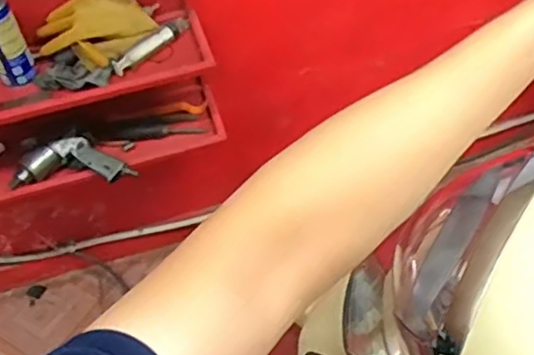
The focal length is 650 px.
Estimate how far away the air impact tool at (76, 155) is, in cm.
127.8
